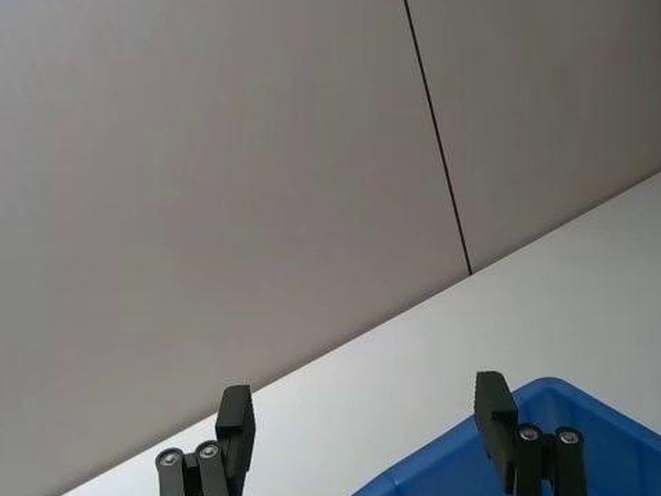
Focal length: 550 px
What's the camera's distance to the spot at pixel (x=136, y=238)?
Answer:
Roughly 49.1 cm
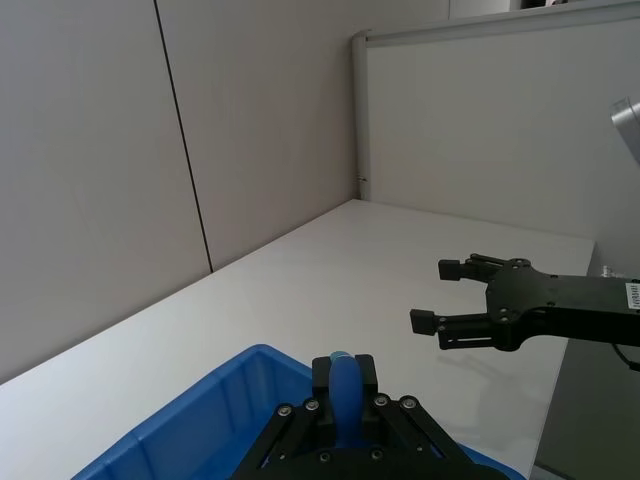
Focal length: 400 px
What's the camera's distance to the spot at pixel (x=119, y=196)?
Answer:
Roughly 50.5 cm
